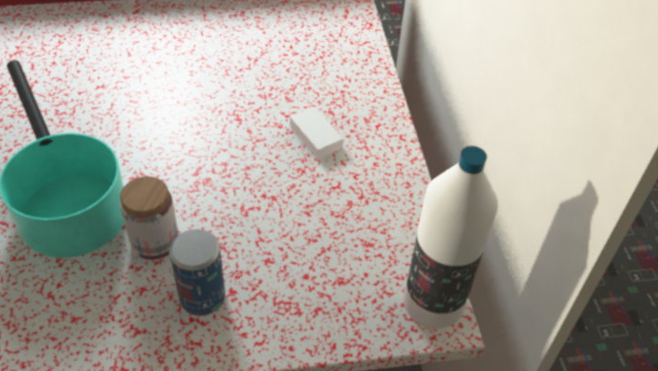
**Question:** camera to the bottle located at (450, 241) distance pls
In centimeters, please. Return JSON.
**Answer:** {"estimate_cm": 88.8}

**Question:** What's the range from the camera to the box located at (316, 132) in centimeters? Return JSON.
**Answer:** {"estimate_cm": 125.0}

**Question:** how far the bottle located at (450, 241) from the pot located at (60, 185)
In centimeters, please. Return JSON.
**Answer:** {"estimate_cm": 65.0}

